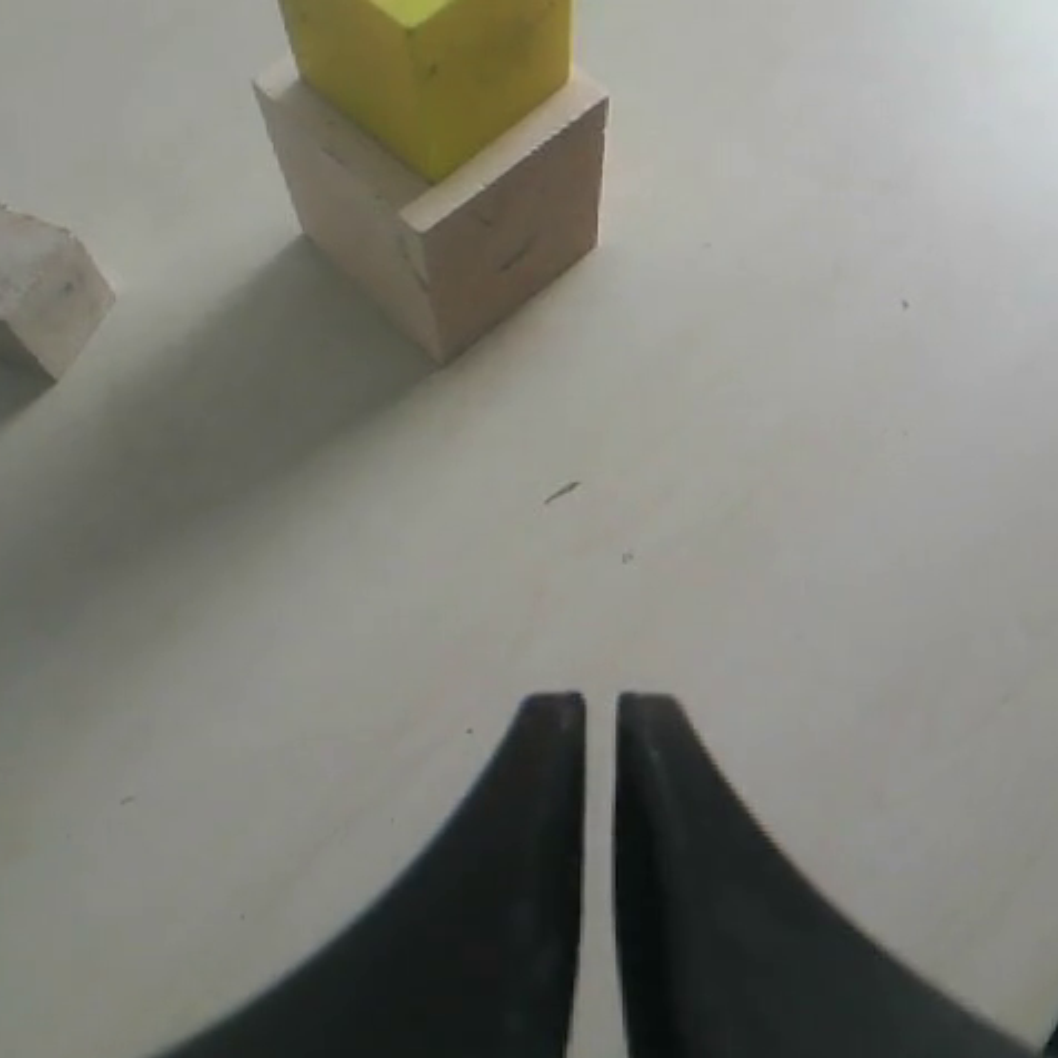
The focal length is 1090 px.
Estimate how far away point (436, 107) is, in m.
0.302
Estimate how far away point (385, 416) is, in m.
0.383
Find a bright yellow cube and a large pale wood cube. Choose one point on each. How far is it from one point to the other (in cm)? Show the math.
Bright yellow cube: at (434, 76), depth ≈ 29.3 cm
Large pale wood cube: at (458, 250), depth ≈ 34.1 cm
Gap in the image plane ≈ 3.5 cm
Depth gap = 34.1 - 29.3 = 4.8 cm
Distance = √(gap in the image plane² + depth gap²) = √(3.5² + 4.8²) = 5.9 cm
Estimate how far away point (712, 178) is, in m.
0.432
